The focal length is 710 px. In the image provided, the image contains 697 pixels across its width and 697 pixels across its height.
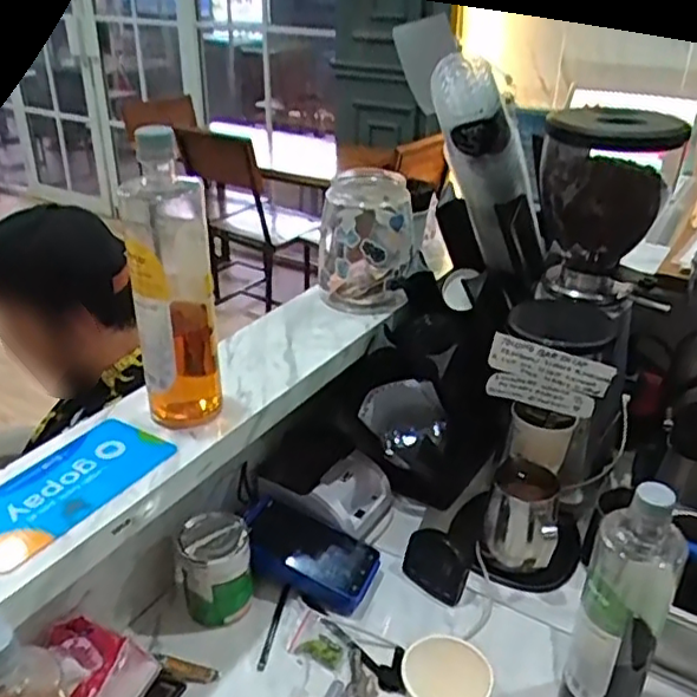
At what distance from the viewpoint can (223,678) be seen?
0.720 m

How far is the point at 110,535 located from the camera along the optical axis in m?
0.560

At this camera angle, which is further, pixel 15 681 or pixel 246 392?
pixel 246 392

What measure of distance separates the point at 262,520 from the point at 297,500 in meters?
0.049

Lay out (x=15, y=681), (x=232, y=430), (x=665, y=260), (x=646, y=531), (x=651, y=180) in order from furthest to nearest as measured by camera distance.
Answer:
(x=665, y=260) → (x=651, y=180) → (x=232, y=430) → (x=646, y=531) → (x=15, y=681)

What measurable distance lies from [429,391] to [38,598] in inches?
20.29

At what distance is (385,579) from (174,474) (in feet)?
1.133

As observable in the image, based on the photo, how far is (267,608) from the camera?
2.623 feet

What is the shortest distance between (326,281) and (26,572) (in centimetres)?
50.9

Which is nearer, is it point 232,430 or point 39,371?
point 232,430

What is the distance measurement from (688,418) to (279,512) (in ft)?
1.580

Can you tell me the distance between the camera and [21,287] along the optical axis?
97.4 cm

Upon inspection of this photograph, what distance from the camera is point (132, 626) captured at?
761 mm

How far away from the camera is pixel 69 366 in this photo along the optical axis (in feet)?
3.377

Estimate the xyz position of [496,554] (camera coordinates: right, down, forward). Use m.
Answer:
(0.182, 0.253, 0.870)

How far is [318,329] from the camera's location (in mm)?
842

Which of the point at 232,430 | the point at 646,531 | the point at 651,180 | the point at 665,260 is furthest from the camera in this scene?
the point at 665,260

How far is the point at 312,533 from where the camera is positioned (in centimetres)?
84.8

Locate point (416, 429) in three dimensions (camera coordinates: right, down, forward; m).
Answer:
(0.087, 0.104, 0.911)

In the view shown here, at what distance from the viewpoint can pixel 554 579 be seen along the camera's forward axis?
2.690 ft

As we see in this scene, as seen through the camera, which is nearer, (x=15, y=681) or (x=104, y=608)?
(x=15, y=681)

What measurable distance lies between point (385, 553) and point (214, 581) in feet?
0.755

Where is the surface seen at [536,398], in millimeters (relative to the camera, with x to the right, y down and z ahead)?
(207, 55, 778)
